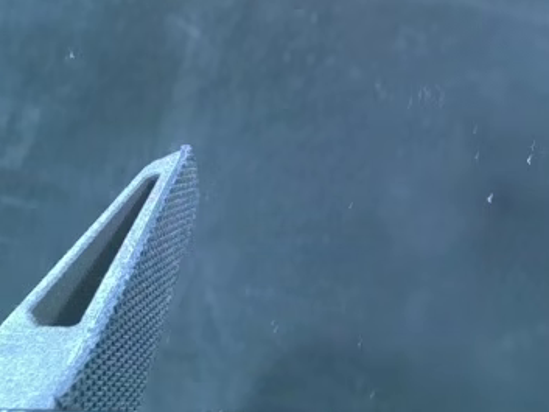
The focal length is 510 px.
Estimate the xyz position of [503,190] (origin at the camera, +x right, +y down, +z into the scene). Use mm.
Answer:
(176, -12, 370)

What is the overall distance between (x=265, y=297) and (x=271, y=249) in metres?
0.033

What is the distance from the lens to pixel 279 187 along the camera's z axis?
1.193ft

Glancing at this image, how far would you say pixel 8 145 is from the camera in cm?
36.6

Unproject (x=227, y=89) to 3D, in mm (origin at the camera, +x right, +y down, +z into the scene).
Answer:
(-33, -85, 374)

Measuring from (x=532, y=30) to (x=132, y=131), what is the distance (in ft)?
1.076

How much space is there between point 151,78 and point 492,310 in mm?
299

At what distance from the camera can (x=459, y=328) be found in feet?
1.149

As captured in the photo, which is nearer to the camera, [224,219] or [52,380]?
[52,380]

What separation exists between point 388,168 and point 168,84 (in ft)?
0.559

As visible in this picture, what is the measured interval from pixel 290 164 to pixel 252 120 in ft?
0.137

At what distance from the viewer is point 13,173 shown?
363 mm

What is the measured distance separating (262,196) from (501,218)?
0.596ft

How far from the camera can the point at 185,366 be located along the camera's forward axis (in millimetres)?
346

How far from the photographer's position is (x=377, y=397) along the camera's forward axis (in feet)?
1.128

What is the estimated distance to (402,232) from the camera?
36.1 centimetres

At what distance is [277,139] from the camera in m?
0.368

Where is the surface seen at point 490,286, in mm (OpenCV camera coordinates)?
(160, 60, 357)

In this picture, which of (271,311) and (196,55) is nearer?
(271,311)

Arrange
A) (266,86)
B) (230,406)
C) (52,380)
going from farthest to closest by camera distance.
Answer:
(266,86), (230,406), (52,380)

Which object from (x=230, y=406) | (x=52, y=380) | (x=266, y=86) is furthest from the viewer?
(x=266, y=86)

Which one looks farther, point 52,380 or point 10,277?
point 10,277

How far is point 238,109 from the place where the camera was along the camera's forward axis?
0.372m
